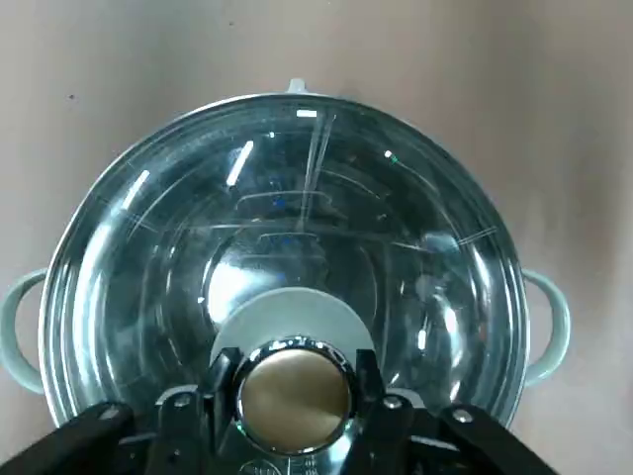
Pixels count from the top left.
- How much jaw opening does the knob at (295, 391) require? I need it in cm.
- I'd say 3.7 cm.
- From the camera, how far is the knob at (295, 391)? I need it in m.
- It's roughly 0.135 m from the lens.
